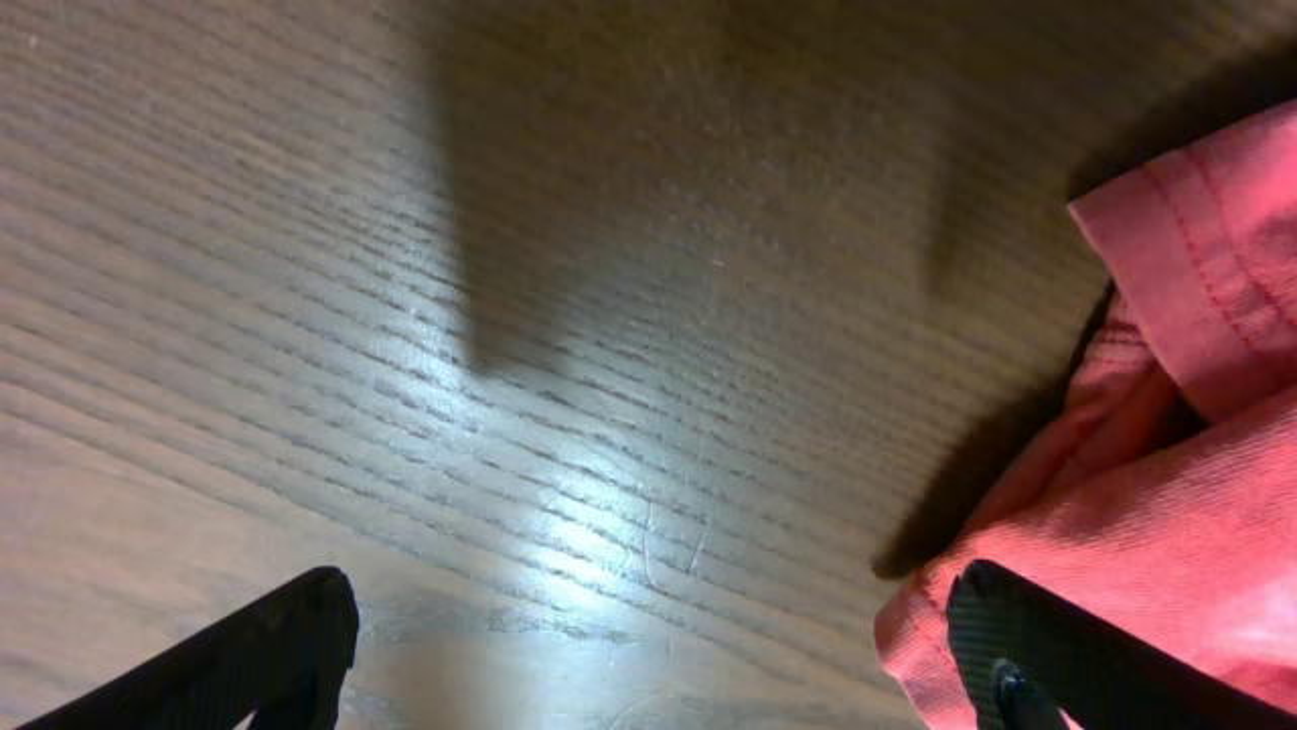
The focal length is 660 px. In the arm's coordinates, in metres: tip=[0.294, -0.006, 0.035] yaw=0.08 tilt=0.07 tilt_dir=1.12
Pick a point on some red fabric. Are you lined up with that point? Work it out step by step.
Red fabric: pixel (1137, 516)
Spot straight below the gripper: (642, 437)
Offset right in the image ≈ 0.087 m
Offset up in the image ≈ -0.001 m
Image right, in the arm's axes = (cos(yaw), sin(yaw)) = (cos(0.08), sin(0.08)) = (0.997, 0.080)
Image up, in the arm's axes = (-sin(yaw), cos(yaw)) = (-0.080, 0.997)
Move = offset right × image right + offset up × image up = 0.087 × (0.997, 0.080) + (-0.001) × (-0.080, 0.997) = (0.087, 0.006) m
Target = tip + move = (0.294, -0.006) + (0.087, 0.006) = (0.381, 0.000) m
Distance to move = √(0.087² + 0.006²) = 0.087 m
Lined up (within 0.02 m)? 0.087 ≥ 0.02, so no
